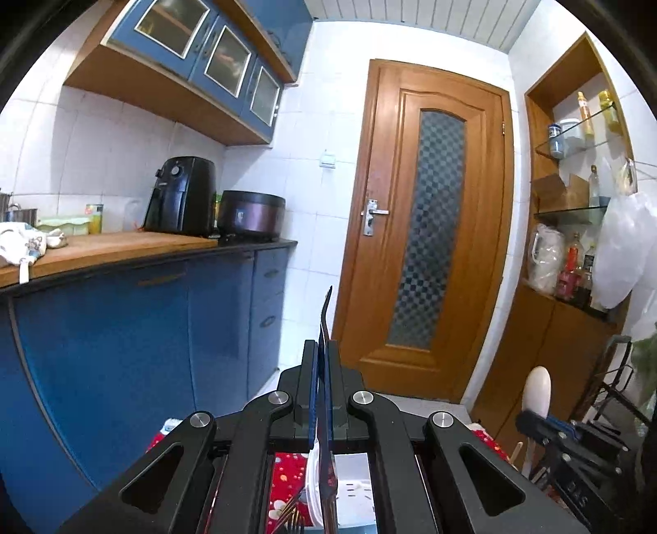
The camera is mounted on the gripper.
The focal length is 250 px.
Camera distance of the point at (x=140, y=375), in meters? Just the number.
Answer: 0.439
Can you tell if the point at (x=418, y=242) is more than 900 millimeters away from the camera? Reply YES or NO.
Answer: YES
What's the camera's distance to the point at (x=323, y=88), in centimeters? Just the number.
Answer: 113.1
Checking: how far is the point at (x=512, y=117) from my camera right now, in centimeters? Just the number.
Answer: 92.1
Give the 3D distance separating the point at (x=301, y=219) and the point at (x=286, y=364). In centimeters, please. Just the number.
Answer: 85.2
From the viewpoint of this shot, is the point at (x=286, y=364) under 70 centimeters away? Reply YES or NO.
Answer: NO
